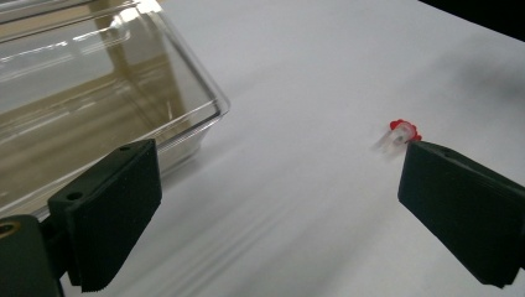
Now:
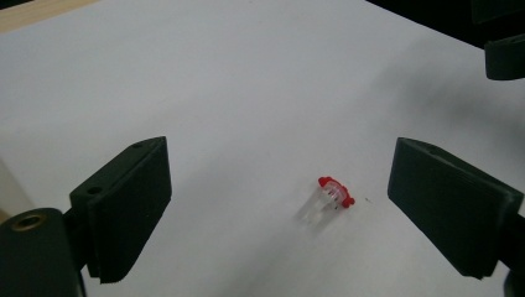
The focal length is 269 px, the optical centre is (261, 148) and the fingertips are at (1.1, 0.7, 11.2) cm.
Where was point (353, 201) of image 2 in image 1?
[420, 137]
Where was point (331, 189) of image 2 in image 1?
[403, 127]
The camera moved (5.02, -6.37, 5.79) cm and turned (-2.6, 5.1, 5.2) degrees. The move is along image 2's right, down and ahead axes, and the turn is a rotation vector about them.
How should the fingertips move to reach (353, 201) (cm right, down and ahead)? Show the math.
In image 1: (420, 137)
Lens distortion: small
With the camera's turn undone = (420, 137) rotated by (2.6, -5.1, -5.2) degrees = (388, 113)
Parallax in y = 113 − 201 = -88 px
Pixels from centre = 113 − 148 = -35 px
Depth = (focal length × move down − pixels from centre × move ahead) ÷ parallax = (269 × (-6.37) − (-35) × 5.79) ÷ (-88) = (-1713.53 − (-202.65)) ÷ (-88) = -1510.88 ÷ (-88) = 17.2 cm
Right of the camera = (x − centre x) × depth ÷ focal length = (353 − 261) × 17.2 ÷ 269 = 5.9 cm
Down from the camera = (y − centre y) × depth ÷ focal length = (201 − 148) × 17.2 ÷ 269 = 3.4 cm
From the fingertips = (right, down, depth) − fingertips = (5.9, 3.4, 17.2) − (1.1, 0.7, 11.2) = (4.8, 2.7, 6.0) cm
Would the fingertips close on that exact spot? no
